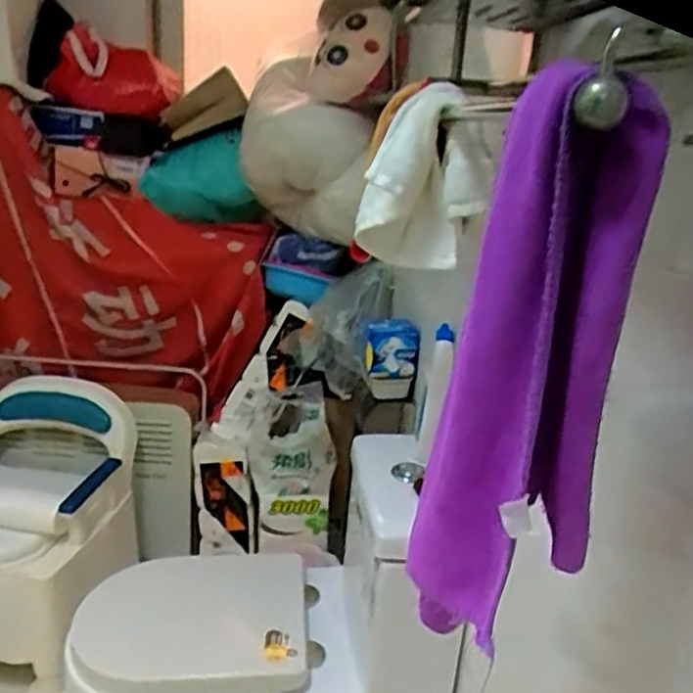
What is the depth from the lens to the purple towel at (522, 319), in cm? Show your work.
Opposite edges: (627, 74), (488, 653)
Real span across the line of sight ≈ 40.4 cm
Span in the image = sqrt((627 - 488)^2 + (653 - 74)^2) = 595 px
Focal length ≈ 680 px
Distance from the camera = focal length * real span / span in the image = 680 * 40.4 / 595 = 46.2 cm
